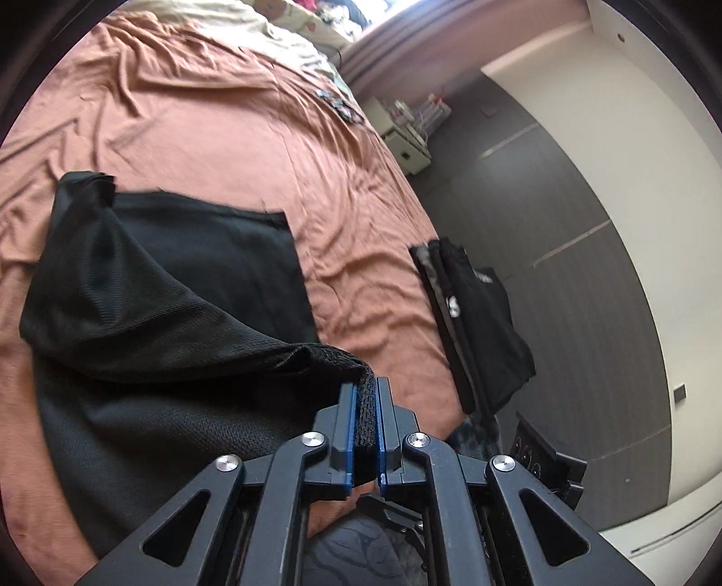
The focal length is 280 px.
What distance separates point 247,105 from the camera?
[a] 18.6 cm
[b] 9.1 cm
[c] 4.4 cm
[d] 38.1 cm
[d] 38.1 cm
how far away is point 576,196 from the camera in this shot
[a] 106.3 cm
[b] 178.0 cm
[a] 106.3 cm
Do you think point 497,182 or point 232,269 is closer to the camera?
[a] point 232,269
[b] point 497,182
[a] point 232,269
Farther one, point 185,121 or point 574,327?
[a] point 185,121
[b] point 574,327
[b] point 574,327
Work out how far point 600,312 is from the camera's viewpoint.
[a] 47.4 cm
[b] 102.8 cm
[b] 102.8 cm
